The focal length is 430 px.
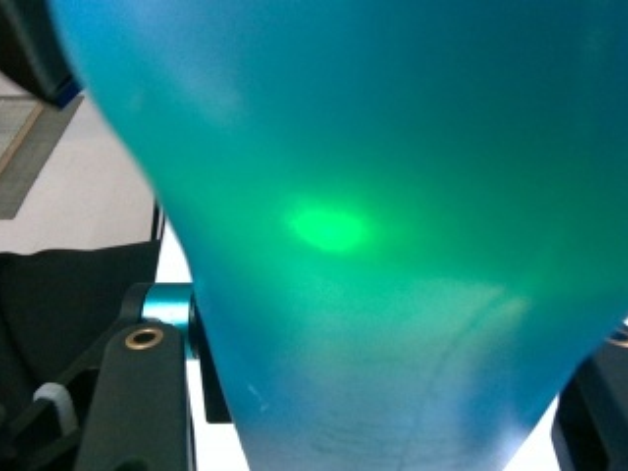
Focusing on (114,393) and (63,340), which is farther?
(63,340)

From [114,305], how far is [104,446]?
0.313 meters

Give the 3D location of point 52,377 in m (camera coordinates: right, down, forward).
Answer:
(-0.185, 0.100, 0.296)

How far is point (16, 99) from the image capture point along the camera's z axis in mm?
1387

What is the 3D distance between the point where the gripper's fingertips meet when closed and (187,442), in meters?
0.067

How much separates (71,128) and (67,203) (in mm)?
344

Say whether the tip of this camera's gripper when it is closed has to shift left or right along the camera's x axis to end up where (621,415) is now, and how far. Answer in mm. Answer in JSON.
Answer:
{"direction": "right", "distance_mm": 36}

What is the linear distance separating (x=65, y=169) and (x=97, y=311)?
1034 mm

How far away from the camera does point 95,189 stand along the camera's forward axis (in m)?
1.133

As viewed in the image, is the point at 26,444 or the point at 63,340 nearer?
the point at 26,444

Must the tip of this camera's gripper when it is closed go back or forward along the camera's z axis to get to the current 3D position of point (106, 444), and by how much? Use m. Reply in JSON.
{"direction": "back", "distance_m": 0.062}

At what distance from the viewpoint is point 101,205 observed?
3.587 feet

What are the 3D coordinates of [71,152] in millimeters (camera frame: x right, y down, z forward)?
(-710, -245, 1234)

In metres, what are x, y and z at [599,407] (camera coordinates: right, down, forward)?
(0.043, 0.026, 0.065)

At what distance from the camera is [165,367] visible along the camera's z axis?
6.4cm

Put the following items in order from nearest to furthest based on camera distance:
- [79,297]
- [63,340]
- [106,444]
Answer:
[106,444] < [63,340] < [79,297]

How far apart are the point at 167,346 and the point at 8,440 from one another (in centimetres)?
2.4

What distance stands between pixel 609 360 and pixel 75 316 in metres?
0.344

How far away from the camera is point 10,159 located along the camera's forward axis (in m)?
1.207

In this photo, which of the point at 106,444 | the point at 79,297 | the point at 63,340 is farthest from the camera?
the point at 79,297

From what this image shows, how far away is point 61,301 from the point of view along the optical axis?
329mm

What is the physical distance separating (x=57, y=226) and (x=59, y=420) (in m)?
1.147

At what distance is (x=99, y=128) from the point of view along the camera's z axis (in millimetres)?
1311

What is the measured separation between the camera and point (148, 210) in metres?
1.080

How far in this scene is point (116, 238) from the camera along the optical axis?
3.351 feet

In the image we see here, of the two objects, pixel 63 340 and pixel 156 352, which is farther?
pixel 63 340

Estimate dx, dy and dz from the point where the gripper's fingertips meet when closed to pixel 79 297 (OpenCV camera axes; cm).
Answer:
(-19.2, 4.3, 22.0)
